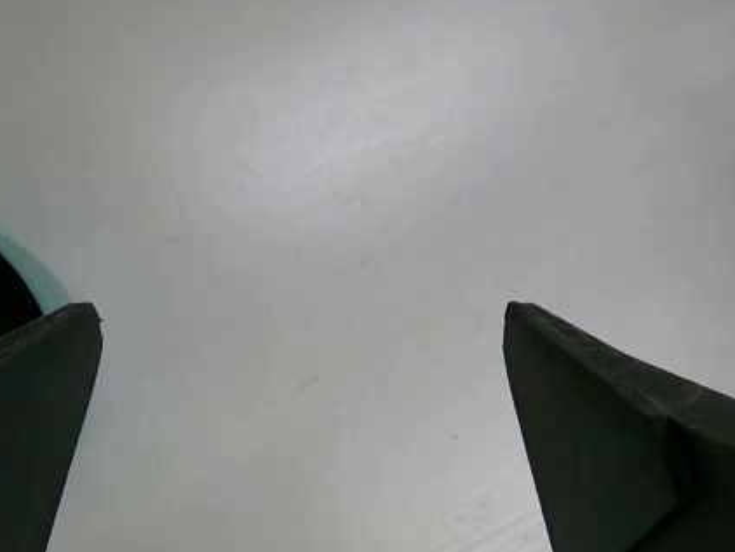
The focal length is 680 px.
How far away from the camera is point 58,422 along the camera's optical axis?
12.7 centimetres

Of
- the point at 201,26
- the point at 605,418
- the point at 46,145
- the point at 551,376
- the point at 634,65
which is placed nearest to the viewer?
the point at 605,418

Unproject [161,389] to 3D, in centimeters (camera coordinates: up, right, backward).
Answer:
(-5.5, -10.0, -32.7)

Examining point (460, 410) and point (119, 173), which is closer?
point (119, 173)

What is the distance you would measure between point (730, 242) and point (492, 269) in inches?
5.94

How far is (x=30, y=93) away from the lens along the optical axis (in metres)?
0.319

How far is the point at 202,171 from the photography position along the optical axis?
1.107 ft

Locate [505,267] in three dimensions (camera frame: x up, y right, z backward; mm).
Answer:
(5, 74, -374)

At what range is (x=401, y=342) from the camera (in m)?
0.358

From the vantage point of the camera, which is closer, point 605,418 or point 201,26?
point 605,418

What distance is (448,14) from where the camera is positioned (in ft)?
1.229

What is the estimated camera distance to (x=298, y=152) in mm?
350

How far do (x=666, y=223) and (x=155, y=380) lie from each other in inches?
11.59

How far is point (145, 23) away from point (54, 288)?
0.140 metres

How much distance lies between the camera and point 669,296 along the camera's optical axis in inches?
15.66

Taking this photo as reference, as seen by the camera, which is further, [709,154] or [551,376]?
[709,154]

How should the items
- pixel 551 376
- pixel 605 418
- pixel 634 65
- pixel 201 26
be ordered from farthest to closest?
pixel 634 65 > pixel 201 26 > pixel 551 376 > pixel 605 418

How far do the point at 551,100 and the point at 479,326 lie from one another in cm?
13.5

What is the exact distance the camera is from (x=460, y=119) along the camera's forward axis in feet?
1.223

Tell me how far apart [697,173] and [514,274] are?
13.2 centimetres

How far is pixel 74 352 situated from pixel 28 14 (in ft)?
0.850

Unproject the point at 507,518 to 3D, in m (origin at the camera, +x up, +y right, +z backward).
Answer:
(-0.126, 0.073, -0.368)

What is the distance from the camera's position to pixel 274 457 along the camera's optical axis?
0.339 meters
